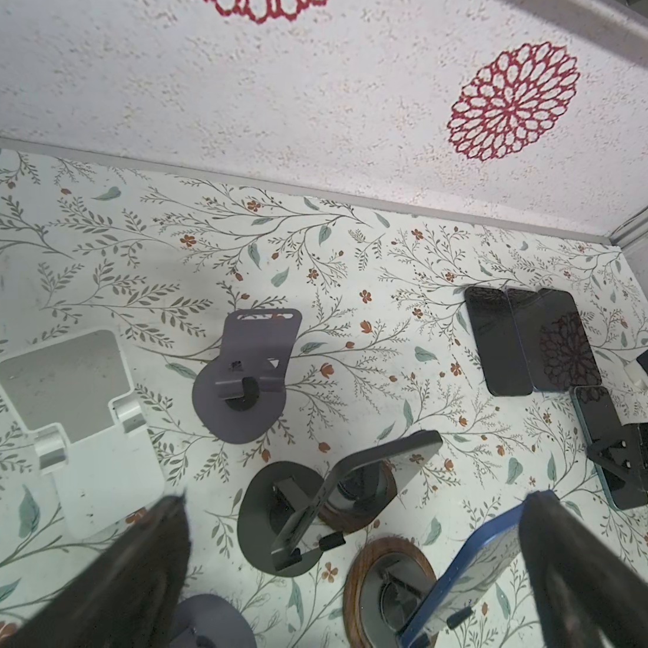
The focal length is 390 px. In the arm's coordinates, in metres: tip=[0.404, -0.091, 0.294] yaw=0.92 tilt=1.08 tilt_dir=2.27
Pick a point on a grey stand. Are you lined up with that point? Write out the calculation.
Grey stand: pixel (239, 384)
Going straight down, the gripper lands at: (236, 547)
Error right in the picture ≈ -0.021 m
Error up in the picture ≈ 0.107 m
Picture right, in the arm's axes = (cos(yaw), sin(yaw)) = (cos(0.92), sin(0.92)) = (0.606, 0.796)
Picture up, in the arm's axes = (-sin(yaw), cos(yaw)) = (-0.796, 0.606)
Move = error right × picture right + error up × picture up = -0.021 × (0.606, 0.796) + 0.107 × (-0.796, 0.606) = (-0.098, 0.048) m
New position = tip + move = (0.404, -0.091) + (-0.098, 0.048) = (0.306, -0.043) m
Distance to move = √((-0.098)² + 0.048²) = 0.109 m
Lined up (within 0.02 m)? 0.109 ≥ 0.02, so no
